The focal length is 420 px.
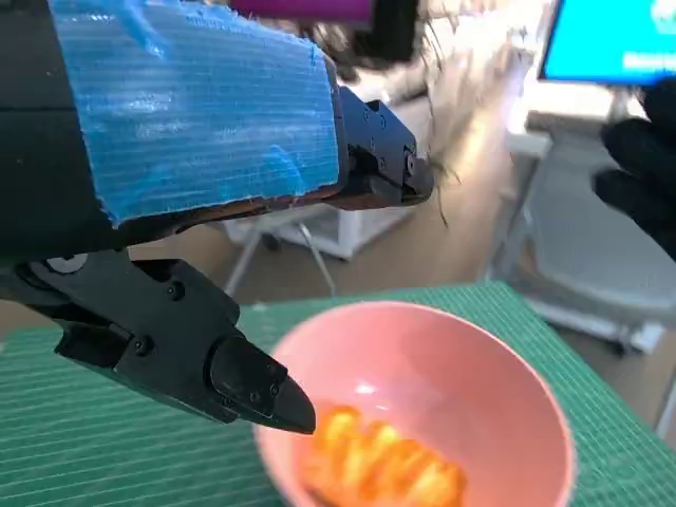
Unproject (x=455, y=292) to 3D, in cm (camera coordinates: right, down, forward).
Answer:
(15.3, 4.6, 53.1)

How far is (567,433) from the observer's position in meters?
0.26

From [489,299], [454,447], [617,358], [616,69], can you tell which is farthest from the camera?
[617,358]

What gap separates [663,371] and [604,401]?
1.27m

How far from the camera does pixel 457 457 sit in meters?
0.30

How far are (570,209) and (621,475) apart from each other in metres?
0.73

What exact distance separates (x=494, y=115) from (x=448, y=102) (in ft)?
4.85

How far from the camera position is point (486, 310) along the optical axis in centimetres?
50.2

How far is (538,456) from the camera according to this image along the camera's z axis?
26.1cm

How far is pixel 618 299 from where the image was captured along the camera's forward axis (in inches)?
39.48

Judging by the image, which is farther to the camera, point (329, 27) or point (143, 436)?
point (329, 27)

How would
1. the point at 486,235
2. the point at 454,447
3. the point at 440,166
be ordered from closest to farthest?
the point at 454,447
the point at 486,235
the point at 440,166

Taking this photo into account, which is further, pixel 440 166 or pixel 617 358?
pixel 440 166

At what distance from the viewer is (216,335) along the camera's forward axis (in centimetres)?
9.0

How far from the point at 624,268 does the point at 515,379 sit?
2.764 ft

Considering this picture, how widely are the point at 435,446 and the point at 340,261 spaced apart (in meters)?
1.37

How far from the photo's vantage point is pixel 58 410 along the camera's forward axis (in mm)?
345

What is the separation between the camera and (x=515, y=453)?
277 mm

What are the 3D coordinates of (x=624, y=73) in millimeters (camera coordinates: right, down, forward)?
(701, -445, 998)

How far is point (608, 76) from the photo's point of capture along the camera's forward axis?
101.6cm

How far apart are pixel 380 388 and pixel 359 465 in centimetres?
9.8

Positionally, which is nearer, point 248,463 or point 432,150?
point 248,463

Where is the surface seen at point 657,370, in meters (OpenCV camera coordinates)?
(1.048, 0.373, 1.340)
